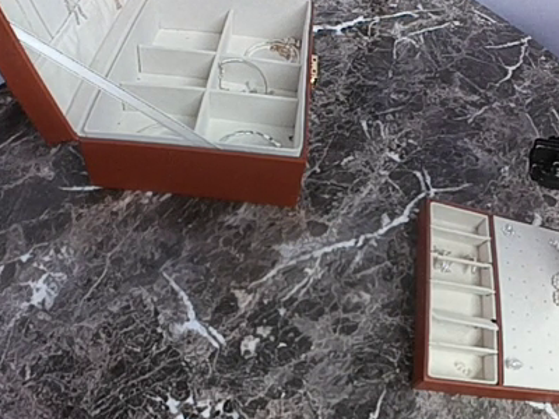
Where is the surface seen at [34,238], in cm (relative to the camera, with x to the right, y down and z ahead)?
(-19.6, 2.0, 34.9)

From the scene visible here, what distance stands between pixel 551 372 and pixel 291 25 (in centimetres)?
41.5

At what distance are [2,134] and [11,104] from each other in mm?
43

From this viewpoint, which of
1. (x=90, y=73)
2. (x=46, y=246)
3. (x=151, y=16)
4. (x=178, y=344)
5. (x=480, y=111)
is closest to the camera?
(x=90, y=73)

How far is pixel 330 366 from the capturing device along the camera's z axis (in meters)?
0.316

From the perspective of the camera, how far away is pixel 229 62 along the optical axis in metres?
0.440

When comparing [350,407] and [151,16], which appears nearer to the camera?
[350,407]

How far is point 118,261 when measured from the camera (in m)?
0.346

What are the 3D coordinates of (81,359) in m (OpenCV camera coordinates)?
(-0.137, 0.100, 0.300)

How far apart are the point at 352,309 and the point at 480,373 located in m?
0.104

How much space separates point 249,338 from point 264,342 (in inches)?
0.43

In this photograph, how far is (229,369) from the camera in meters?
0.308

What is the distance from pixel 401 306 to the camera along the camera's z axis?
0.348 metres

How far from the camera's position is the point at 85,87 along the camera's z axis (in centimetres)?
35.5

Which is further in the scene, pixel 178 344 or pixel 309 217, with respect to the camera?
pixel 309 217

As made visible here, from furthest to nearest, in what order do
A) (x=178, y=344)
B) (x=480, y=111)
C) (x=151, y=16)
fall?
(x=480, y=111)
(x=151, y=16)
(x=178, y=344)

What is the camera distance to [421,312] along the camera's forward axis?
33.3 cm

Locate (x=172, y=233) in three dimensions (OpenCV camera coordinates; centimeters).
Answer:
(-8.2, 1.8, 36.4)

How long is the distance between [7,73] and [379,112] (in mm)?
341

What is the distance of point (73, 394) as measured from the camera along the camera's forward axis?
0.934ft

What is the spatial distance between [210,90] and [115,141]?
0.343ft

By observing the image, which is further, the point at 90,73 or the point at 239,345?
the point at 239,345

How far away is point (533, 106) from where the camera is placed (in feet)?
1.697
